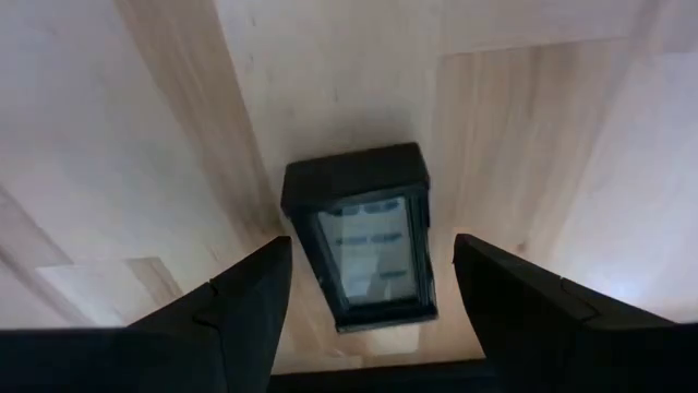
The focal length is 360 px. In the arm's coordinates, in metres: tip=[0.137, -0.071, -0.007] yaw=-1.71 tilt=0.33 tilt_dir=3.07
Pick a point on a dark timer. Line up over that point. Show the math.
Dark timer: pixel (365, 234)
Spot straight below the gripper: (381, 253)
Offset right in the image ~ -0.006 m
Offset up in the image ~ 0.013 m
Image right, in the arm's axes = (cos(yaw), sin(yaw)) = (cos(-1.71), sin(-1.71)) = (-0.139, -0.990)
Image up, in the arm's axes = (-sin(yaw), cos(yaw)) = (0.990, -0.139)
Move = offset right * image right + offset up * image up = -0.006 * (-0.139, -0.990) + 0.013 * (0.990, -0.139) = (0.014, 0.004) m
Target = tip + move = (0.137, -0.071) + (0.014, 0.004) = (0.151, -0.067) m
Length of the move = sqrt(0.014**2 + 0.004**2) = 0.015 m
Lined up to begin with (within 0.02 m)? 0.015 < 0.02, so yes
